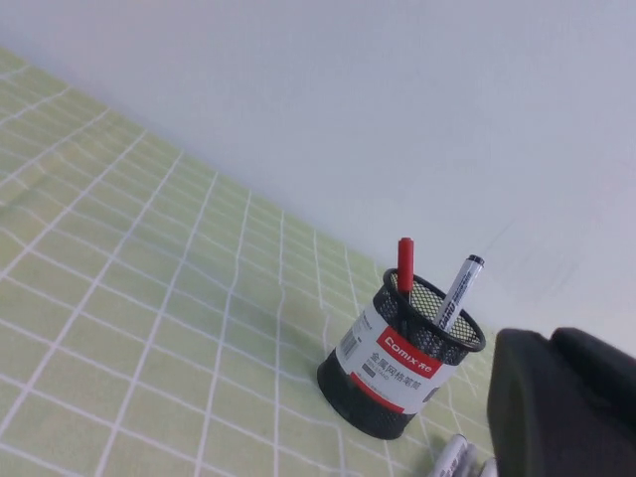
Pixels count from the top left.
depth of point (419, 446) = 47.2 cm
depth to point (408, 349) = 42.2 cm
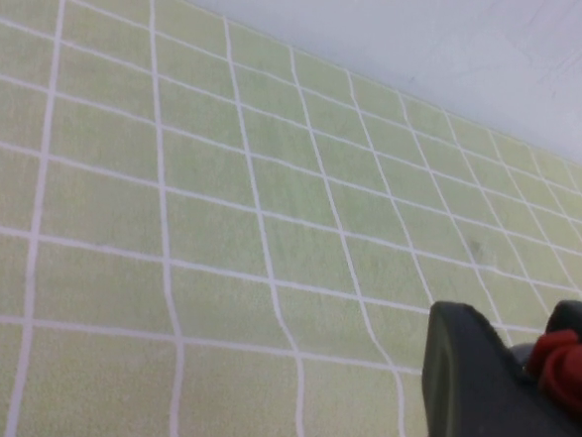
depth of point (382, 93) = 43.2 cm
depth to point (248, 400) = 21.1 cm
